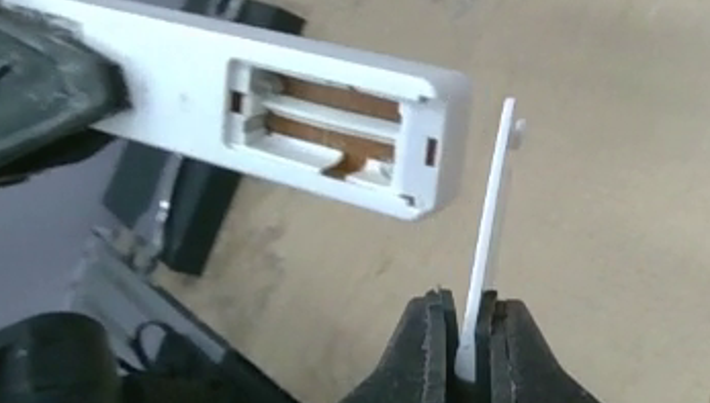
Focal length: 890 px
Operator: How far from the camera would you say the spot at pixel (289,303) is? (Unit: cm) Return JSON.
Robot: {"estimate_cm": 56.8}
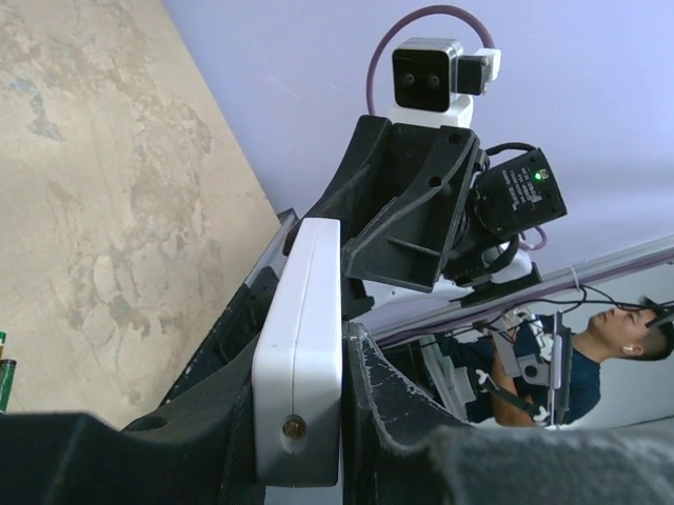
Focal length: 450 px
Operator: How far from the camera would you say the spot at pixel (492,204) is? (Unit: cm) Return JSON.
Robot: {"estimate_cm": 33.9}
